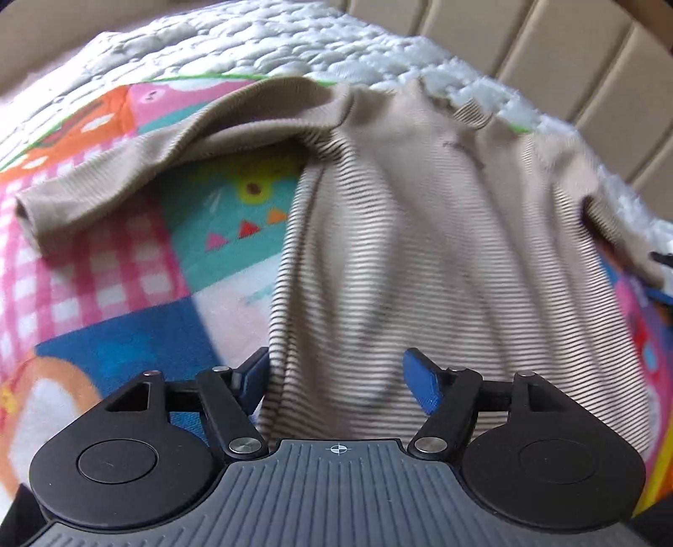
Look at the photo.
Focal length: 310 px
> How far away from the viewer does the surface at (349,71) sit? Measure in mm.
It's roughly 355 mm from the lens.
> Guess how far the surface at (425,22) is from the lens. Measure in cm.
Estimated at 47.2 cm.
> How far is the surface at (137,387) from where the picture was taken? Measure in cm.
Around 8.0 cm.
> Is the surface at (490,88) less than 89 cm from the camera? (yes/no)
Yes.
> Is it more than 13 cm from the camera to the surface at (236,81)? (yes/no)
Yes.
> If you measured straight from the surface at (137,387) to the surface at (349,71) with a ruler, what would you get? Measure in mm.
Somewhere around 423 mm.
